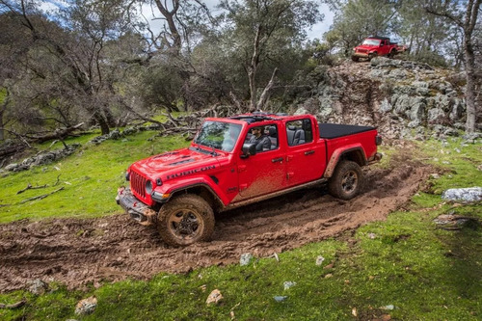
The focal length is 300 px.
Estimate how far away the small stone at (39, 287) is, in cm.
412.5
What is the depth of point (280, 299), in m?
3.779
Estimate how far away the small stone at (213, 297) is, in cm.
387.1
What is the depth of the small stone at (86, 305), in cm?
379.3
